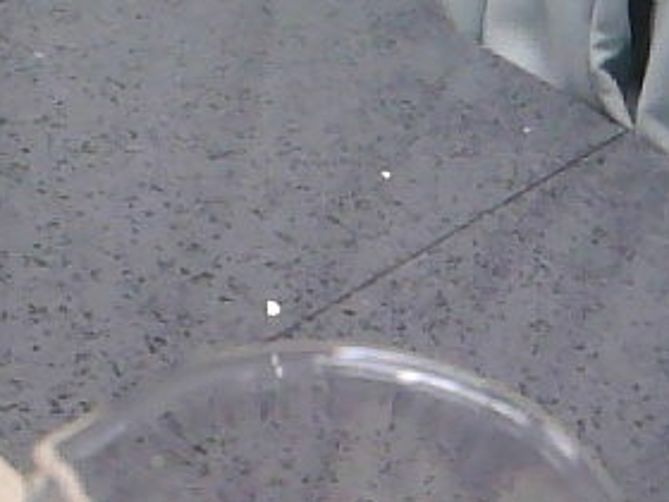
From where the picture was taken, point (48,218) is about 35.0 cm away.
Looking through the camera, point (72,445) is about 10.4 cm away.
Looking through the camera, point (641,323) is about 39.2 cm away.
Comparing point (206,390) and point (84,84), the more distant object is point (84,84).
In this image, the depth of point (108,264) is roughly 34.1 cm.
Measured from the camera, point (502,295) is 38.4 cm away.
